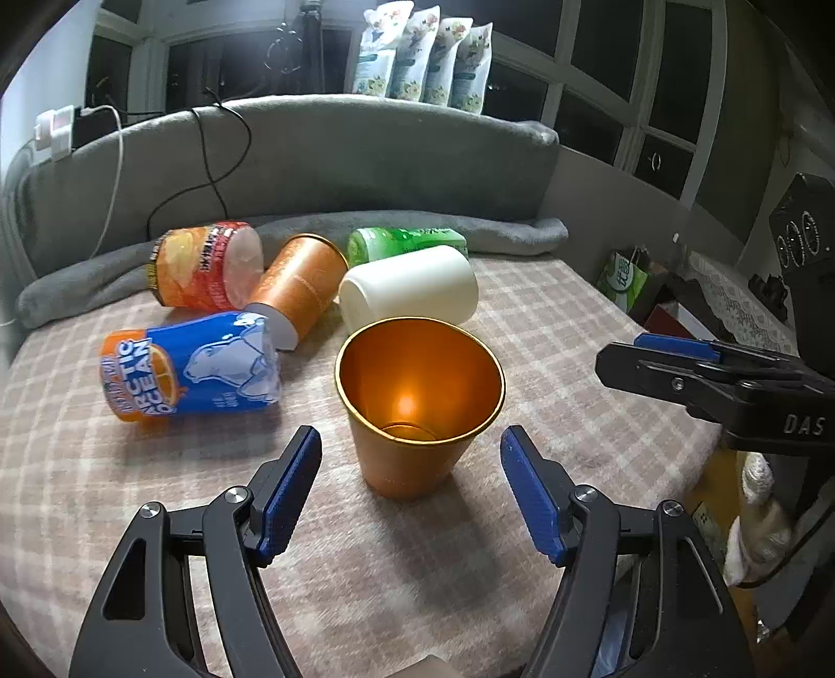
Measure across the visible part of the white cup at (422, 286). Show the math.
Actual span ≈ 11.0 cm
Edge pixels: (339, 293), (477, 282)
Span in pixels = √((477 − 339)² + (293 − 282)²) = 138 px
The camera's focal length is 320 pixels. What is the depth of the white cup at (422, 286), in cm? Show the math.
Distance from the camera = focal length × actual span / span in pixels = 320 × 11.0 / 138 = 25.5 cm
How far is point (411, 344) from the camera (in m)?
0.164
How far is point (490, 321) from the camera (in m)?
0.318
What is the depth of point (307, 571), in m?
0.129
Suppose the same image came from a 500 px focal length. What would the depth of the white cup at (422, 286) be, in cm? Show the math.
Distance from the camera = focal length × actual span / span in pixels = 500 × 11.0 / 138 = 39.9 cm
